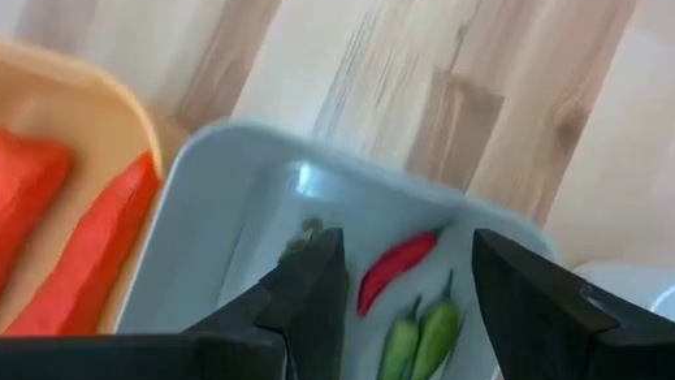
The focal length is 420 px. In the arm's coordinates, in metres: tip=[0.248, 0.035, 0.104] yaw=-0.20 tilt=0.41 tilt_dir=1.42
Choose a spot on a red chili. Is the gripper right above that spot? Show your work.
Red chili: pixel (407, 253)
Where the gripper would land: (394, 227)
Error right in the image ≈ 0.007 m
Error up in the image ≈ -0.012 m
Image right, in the arm's axes = (cos(yaw), sin(yaw)) = (cos(-0.20), sin(-0.20)) = (0.980, -0.199)
Image up, in the arm's axes = (-sin(yaw), cos(yaw)) = (0.199, 0.980)
Move = error right × image right + error up × image up = 0.007 × (0.980, -0.199) + (-0.012) × (0.199, 0.980) = (0.004, -0.013) m
Target = tip + move = (0.248, 0.035) + (0.004, -0.013) = (0.252, 0.022) m
Length of the move = √(0.004² + (-0.013)²) = 0.014 m
Lined up (within 0.02 m)? 0.014 < 0.02, so yes
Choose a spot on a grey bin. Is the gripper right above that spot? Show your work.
Grey bin: pixel (256, 180)
Where the gripper would land: (394, 227)
Error right in the image ≈ -0.071 m
Error up in the image ≈ 0.025 m
Image right, in the arm's axes = (cos(yaw), sin(yaw)) = (cos(-0.20), sin(-0.20)) = (0.980, -0.199)
Image up, in the arm's axes = (-sin(yaw), cos(yaw)) = (0.199, 0.980)
Move = error right × image right + error up × image up = -0.071 × (0.980, -0.199) + 0.025 × (0.199, 0.980) = (-0.065, 0.039) m
Target = tip + move = (0.248, 0.035) + (-0.065, 0.039) = (0.183, 0.074) m
Length of the move = √((-0.065)² + 0.039²) = 0.076 m
Lined up (within 0.02 m)? 0.076 ≥ 0.02, so no
